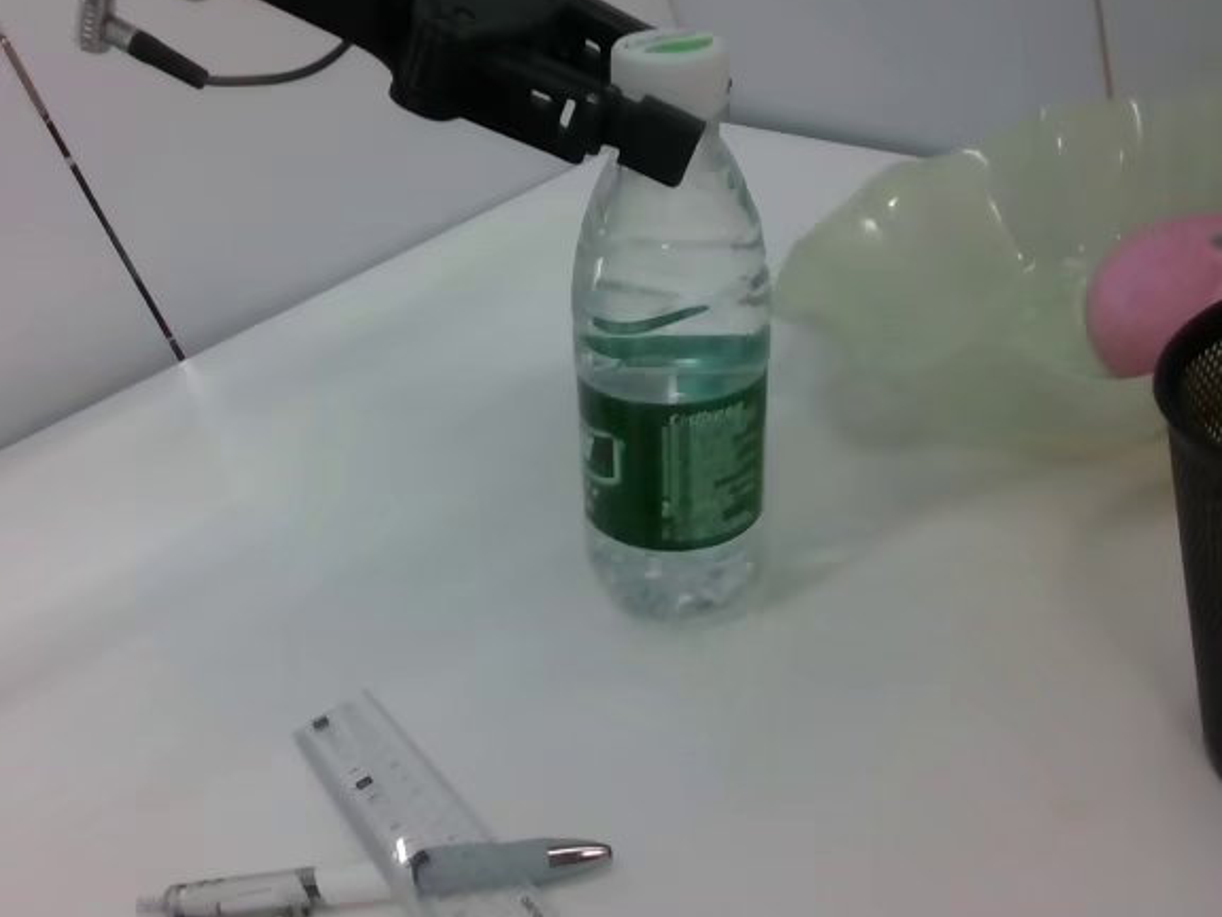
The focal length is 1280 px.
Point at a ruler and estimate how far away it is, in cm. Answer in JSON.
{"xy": [427, 822], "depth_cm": 38.4}
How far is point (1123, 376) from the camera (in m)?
0.43
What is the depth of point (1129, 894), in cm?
29.1
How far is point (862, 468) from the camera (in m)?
0.47
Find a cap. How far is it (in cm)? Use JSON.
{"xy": [665, 60], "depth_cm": 33.6}
